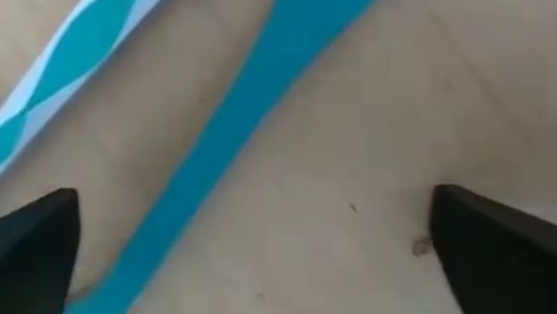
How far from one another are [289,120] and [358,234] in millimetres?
24

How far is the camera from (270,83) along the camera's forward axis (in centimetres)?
8.9

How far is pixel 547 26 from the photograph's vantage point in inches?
3.34

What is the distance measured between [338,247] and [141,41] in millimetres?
49

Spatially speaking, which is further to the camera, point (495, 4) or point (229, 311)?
point (229, 311)

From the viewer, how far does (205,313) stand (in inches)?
4.17

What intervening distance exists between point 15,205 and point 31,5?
0.039 m

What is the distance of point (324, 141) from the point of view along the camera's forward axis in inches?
3.63

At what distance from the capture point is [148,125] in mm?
91

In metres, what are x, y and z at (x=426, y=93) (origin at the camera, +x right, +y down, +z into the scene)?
(0.023, -0.010, 0.089)

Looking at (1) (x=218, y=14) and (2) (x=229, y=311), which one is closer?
(1) (x=218, y=14)

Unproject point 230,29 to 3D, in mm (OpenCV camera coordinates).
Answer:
(-8, -20, 85)

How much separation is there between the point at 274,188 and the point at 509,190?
0.125ft

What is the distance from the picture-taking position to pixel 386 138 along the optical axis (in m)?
0.092

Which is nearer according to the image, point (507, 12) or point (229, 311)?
point (507, 12)

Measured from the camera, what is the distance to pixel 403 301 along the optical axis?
0.341ft

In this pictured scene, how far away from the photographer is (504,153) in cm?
9.3

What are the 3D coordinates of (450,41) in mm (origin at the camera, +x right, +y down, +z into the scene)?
(26, -18, 86)

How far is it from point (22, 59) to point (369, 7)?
5.8 cm

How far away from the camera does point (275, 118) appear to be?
0.091 meters
